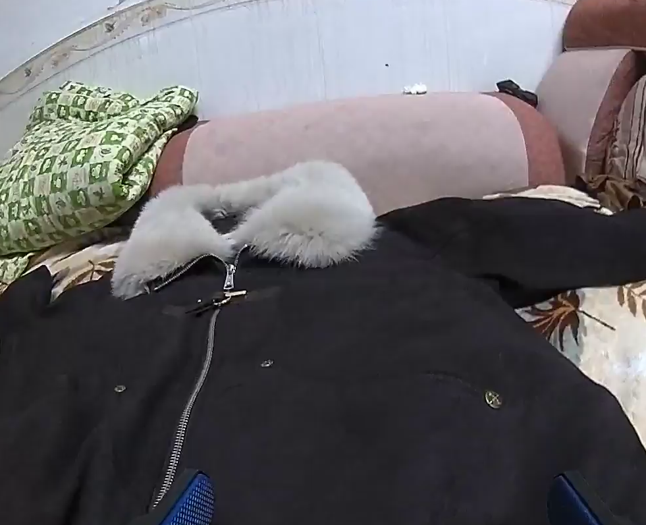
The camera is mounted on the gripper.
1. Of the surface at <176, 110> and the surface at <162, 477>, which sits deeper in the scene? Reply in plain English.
Probably the surface at <176, 110>.
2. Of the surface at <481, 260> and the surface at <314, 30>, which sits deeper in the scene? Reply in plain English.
Probably the surface at <314, 30>.
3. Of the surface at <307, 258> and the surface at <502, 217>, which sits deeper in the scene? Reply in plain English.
Probably the surface at <307, 258>.
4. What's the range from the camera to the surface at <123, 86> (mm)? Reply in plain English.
About 901 millimeters.
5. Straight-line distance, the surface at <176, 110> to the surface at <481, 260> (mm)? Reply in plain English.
Just about 734 millimeters.
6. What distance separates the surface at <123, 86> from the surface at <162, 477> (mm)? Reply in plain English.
That's roughly 1023 millimeters.
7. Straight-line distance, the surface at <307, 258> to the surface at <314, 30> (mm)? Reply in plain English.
That's roughly 711 millimeters.
